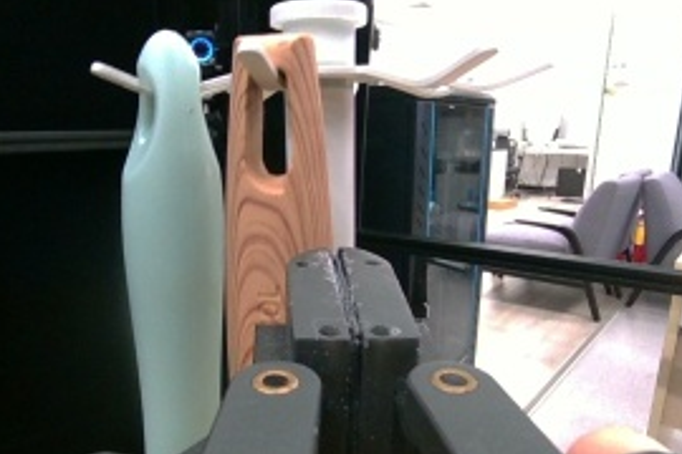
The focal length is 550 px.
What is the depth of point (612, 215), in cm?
305.6
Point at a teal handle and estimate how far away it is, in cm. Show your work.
Location: (170, 177)
Opposite edges: (125, 248), (223, 248)
Size in the image = 223 - 125 = 98 px
True size ≈ 2.4 cm
Depth = focal length * true size / size in the image = 550 * 2.4 / 98 = 13.5 cm
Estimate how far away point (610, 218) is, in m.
3.057
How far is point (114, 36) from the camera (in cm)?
117.8
